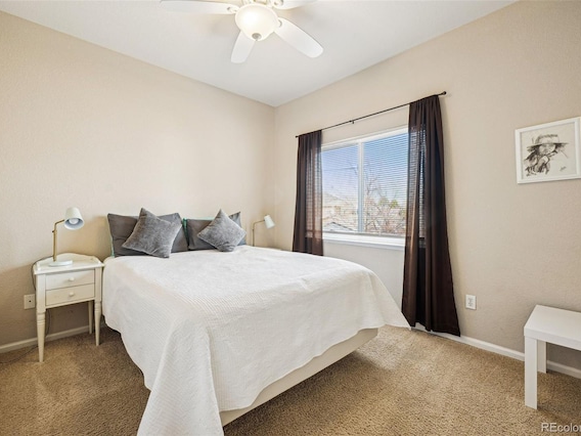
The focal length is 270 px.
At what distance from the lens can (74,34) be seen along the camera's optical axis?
2.43 metres

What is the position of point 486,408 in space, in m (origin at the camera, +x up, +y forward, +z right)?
(-1.09, 1.61, 1.11)

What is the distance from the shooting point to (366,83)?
10.2 feet

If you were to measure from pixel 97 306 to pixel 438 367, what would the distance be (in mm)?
2671

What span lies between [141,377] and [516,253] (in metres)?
2.88

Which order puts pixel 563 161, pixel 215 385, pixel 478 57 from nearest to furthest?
pixel 215 385 → pixel 563 161 → pixel 478 57

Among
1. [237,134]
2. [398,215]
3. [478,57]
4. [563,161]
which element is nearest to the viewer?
[563,161]

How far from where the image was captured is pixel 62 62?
2397mm

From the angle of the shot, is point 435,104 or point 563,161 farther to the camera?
point 435,104

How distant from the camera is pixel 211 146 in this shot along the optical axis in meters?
3.48

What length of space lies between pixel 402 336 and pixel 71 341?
2.92m

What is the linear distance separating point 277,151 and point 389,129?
175 centimetres

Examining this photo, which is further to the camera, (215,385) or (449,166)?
(449,166)

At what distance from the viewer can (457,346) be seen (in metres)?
2.36

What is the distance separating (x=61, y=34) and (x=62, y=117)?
0.75 meters

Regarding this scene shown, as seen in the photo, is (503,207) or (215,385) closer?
(215,385)

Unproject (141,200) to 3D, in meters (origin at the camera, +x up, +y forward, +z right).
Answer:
(0.19, 2.85, -1.59)

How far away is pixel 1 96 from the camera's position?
6.94 ft

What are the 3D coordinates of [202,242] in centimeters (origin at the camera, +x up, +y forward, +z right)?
(-26, 293, -96)

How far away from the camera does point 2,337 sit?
2108 millimetres

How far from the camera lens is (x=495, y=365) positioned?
2.07m

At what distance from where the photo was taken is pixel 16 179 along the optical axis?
2.17m

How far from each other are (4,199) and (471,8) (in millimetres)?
4015
